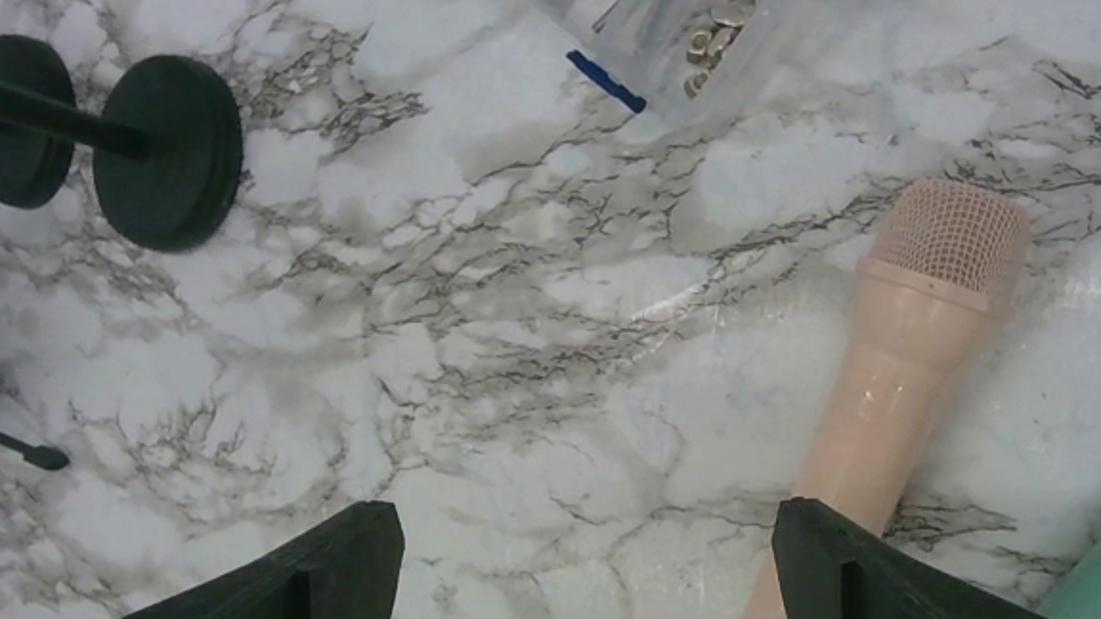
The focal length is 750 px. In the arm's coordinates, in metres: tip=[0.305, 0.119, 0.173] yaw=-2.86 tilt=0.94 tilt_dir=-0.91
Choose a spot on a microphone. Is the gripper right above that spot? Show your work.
Microphone: at (941, 268)
Where the gripper would land: (784, 456)
Offset right in the image ~ 0.059 m
Offset up in the image ~ 0.060 m
Image right, in the arm's axes = (cos(yaw), sin(yaw)) = (cos(-2.86), sin(-2.86)) = (-0.961, -0.278)
Image up, in the arm's axes = (-sin(yaw), cos(yaw)) = (0.278, -0.961)
Move = offset right * image right + offset up * image up = 0.059 * (-0.961, -0.278) + 0.060 * (0.278, -0.961) = (-0.040, -0.074) m
Target = tip + move = (0.305, 0.119) + (-0.040, -0.074) = (0.265, 0.045) m
Distance to move = sqrt((-0.040)**2 + (-0.074)**2) = 0.084 m
Lined up (within 0.02 m)? 0.084 >= 0.02, so no
